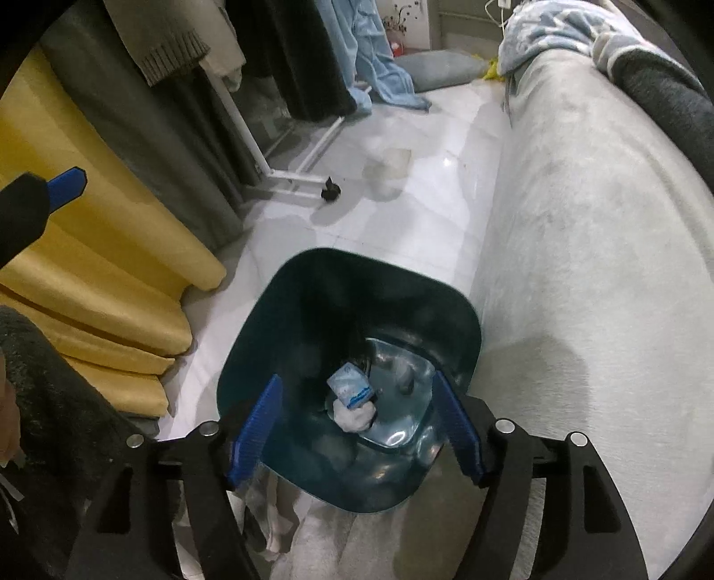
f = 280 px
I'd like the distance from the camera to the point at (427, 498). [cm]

14.4 centimetres.

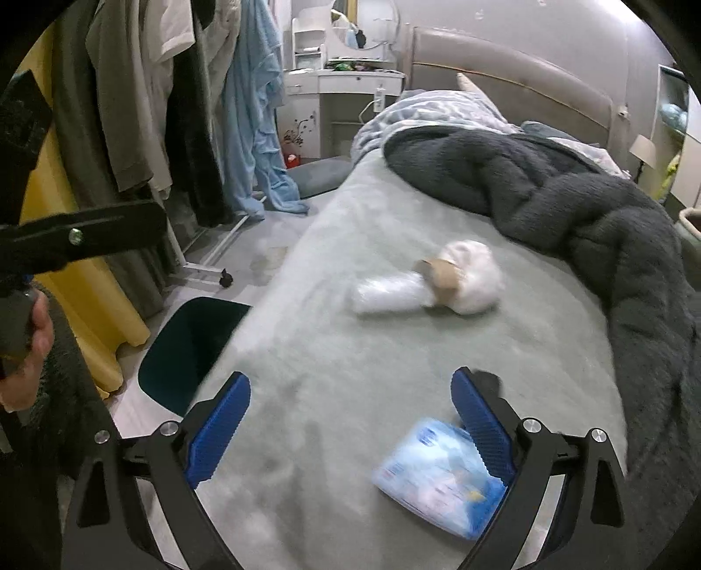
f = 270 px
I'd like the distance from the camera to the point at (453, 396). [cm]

10.9 centimetres.

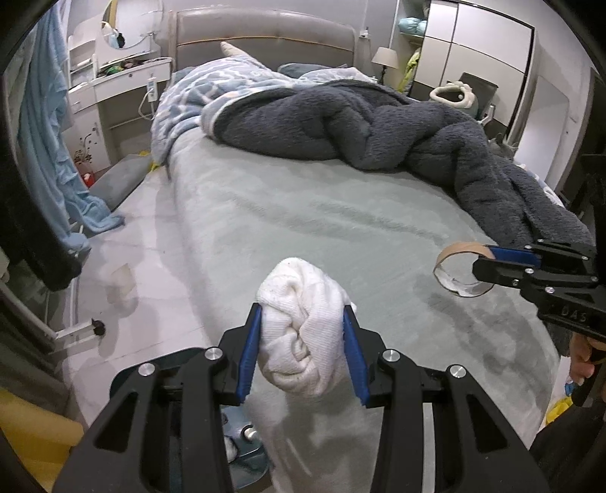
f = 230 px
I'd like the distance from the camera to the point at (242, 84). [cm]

50.8 centimetres.

